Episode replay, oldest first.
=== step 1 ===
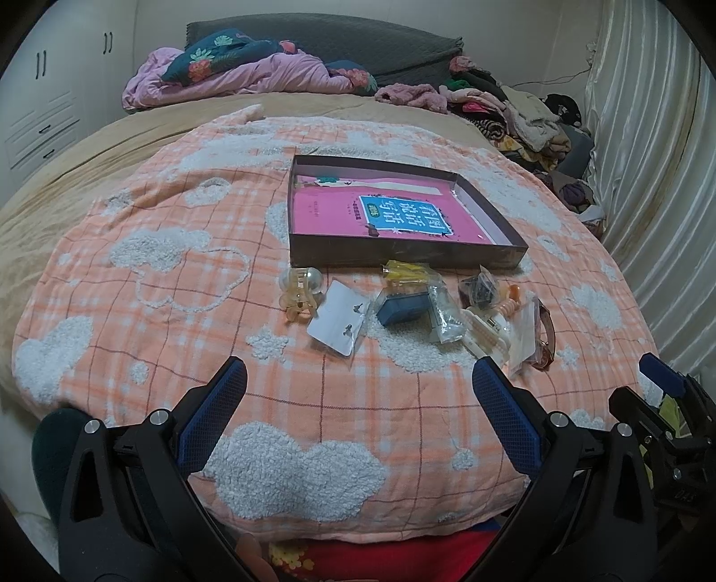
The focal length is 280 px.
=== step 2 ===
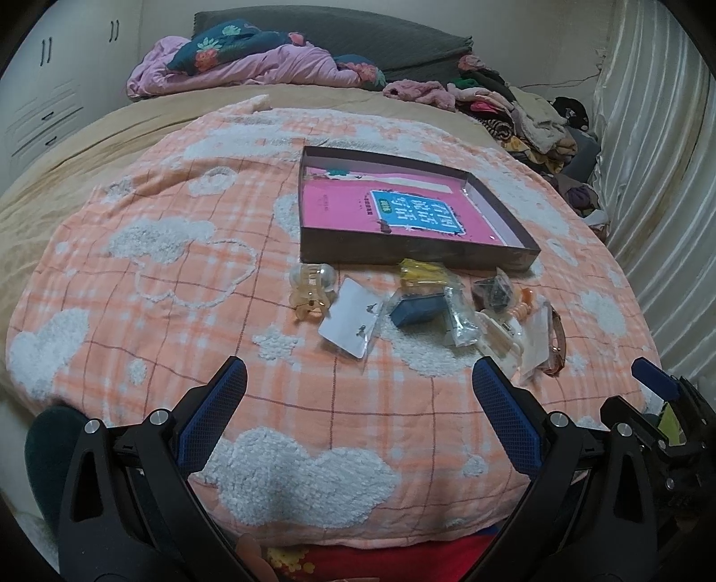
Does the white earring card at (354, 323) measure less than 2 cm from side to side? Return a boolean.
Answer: false
